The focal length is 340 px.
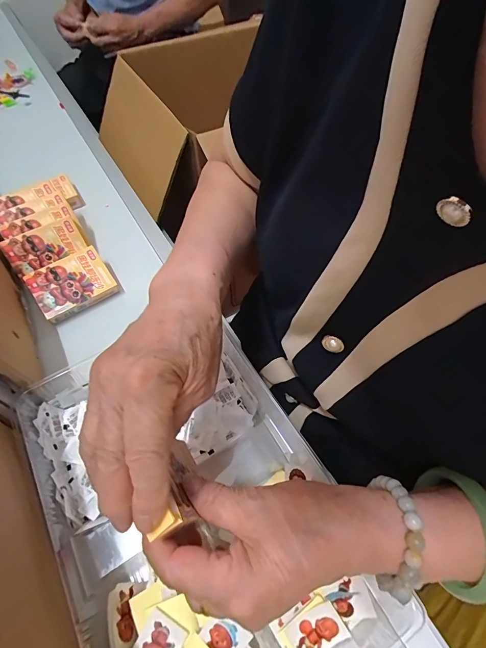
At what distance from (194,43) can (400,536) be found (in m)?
0.929

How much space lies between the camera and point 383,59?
7.54 inches

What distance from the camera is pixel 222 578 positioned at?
176mm

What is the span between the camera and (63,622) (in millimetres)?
273

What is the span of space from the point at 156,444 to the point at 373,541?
0.130m

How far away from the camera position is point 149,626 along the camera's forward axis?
0.245 metres

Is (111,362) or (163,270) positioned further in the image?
(163,270)

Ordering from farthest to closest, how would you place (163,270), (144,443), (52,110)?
(52,110) > (163,270) > (144,443)

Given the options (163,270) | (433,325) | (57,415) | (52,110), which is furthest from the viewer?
(52,110)

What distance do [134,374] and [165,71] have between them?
79.1 centimetres

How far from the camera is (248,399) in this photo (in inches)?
13.41

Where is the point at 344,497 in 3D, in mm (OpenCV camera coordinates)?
(60, 103, 201)

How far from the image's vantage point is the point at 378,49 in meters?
0.189

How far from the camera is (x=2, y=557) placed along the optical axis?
27.5cm

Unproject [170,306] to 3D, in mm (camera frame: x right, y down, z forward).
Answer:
(-47, -11, 218)

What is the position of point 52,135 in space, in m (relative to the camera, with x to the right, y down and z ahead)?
(-0.479, -0.473, 0.845)

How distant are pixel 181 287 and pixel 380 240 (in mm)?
130

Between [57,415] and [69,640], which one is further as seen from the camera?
[57,415]

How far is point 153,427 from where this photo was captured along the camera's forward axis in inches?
6.83

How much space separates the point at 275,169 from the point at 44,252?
0.330 metres

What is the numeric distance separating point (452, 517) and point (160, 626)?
0.218 meters

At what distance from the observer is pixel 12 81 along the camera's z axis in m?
0.786
